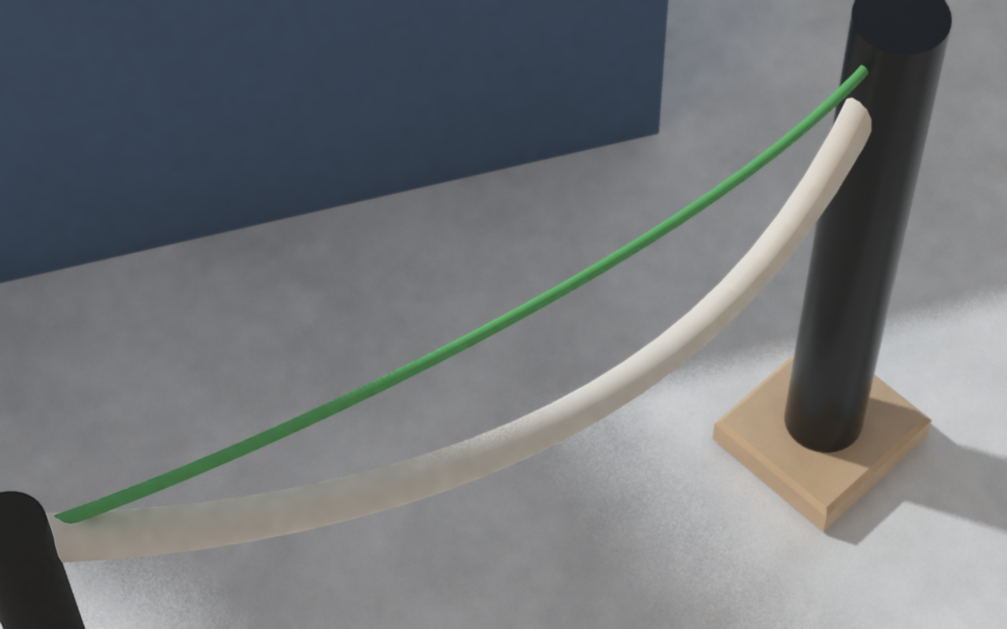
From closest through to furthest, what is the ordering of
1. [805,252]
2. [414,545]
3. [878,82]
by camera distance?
[878,82], [414,545], [805,252]

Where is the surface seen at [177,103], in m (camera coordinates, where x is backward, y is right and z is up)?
(-0.873, -0.120, 0.077)

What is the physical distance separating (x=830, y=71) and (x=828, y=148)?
0.908 feet

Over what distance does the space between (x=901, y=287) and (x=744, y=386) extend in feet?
0.256

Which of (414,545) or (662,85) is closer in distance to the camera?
(414,545)

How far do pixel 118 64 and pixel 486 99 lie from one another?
15.0 cm

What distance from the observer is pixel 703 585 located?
0.854 meters

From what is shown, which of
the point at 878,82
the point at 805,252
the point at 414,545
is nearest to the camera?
the point at 878,82

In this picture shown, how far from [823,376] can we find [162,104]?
0.259m

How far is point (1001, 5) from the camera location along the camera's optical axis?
1.006 m

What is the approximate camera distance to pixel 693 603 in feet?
2.789

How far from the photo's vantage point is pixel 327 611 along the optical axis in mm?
850

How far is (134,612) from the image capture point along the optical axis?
850 mm

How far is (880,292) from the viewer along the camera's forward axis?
0.785 meters

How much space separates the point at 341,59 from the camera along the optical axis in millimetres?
878

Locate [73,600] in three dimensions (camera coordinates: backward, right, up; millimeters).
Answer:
(-534, -96, -64)

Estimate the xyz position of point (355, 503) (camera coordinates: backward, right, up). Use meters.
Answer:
(-0.614, -0.038, -0.049)

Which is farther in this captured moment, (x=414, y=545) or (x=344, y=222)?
(x=344, y=222)

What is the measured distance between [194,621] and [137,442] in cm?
7.9

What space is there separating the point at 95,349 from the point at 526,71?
19.7 cm

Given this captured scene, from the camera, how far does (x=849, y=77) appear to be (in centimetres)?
70.4

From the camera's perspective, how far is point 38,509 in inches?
19.97
